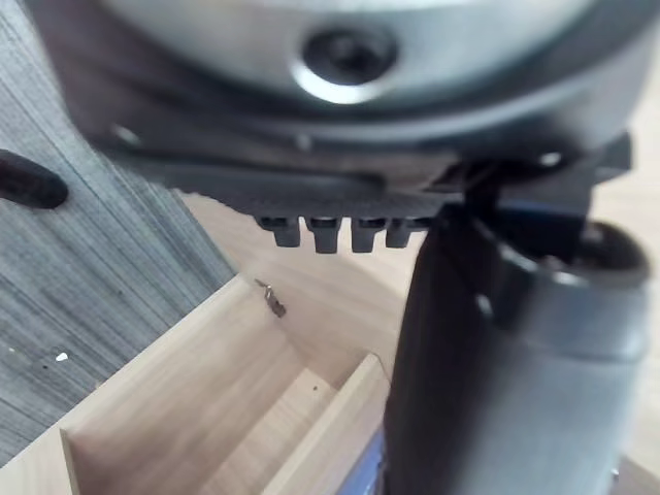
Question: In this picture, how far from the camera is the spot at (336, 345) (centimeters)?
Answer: ~60.5 cm

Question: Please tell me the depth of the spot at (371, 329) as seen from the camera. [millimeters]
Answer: ~453 mm

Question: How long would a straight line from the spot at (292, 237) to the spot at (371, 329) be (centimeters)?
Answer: ~34.6 cm

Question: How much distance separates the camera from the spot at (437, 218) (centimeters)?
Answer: ~6.2 cm

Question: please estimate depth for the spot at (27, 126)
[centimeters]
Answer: ~46.2 cm

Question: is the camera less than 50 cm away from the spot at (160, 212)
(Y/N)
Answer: N

